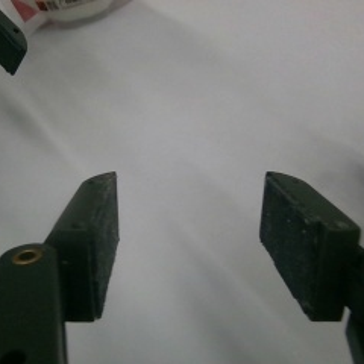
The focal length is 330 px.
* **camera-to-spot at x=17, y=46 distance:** 194 mm
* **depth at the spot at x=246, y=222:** 173 mm
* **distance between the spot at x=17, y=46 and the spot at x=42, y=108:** 51 mm
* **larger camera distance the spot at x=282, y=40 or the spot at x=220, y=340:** The spot at x=282, y=40
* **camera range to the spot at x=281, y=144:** 196 mm
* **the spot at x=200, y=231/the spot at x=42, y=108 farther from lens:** The spot at x=42, y=108
